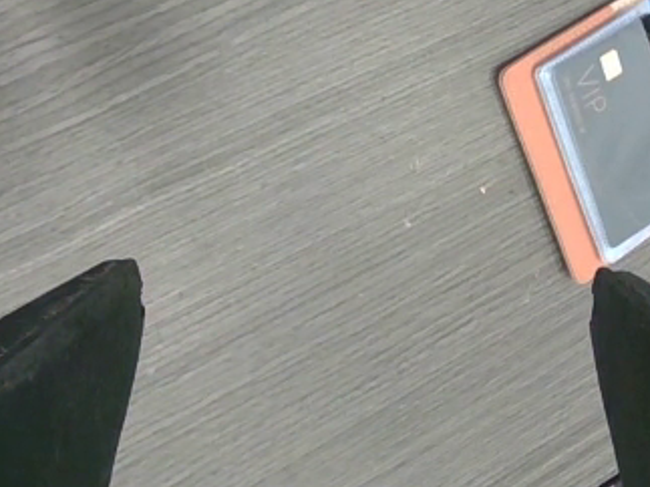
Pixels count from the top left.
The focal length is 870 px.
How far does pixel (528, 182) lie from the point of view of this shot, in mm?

351mm

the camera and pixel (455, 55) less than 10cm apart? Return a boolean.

False

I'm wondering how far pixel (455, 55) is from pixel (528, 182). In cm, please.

6.5cm

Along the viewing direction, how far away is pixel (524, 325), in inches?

14.7in

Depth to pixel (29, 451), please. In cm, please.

10.5cm

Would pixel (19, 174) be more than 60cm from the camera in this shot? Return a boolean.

False

